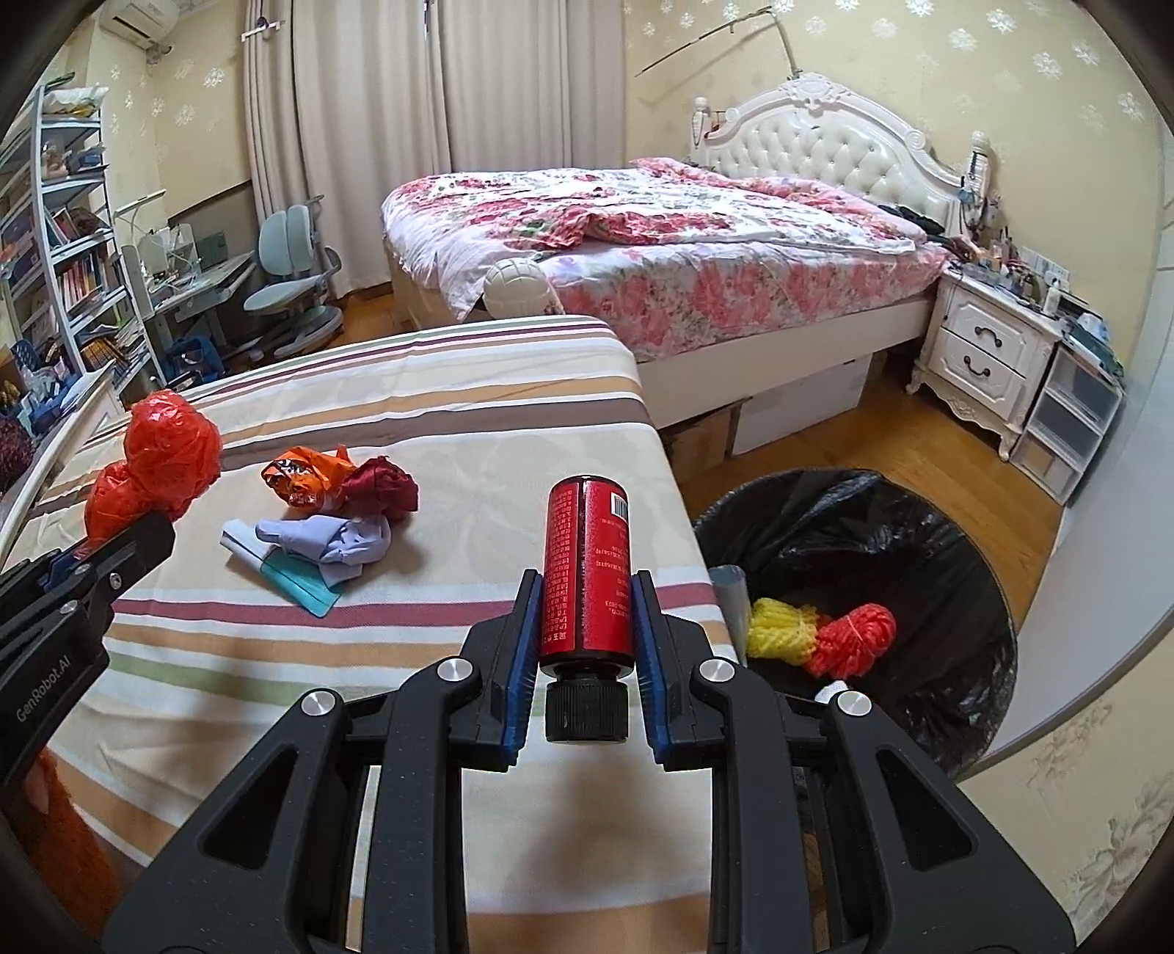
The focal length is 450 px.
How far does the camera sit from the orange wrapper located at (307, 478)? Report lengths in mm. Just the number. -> 199
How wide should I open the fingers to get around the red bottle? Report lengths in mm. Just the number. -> 21
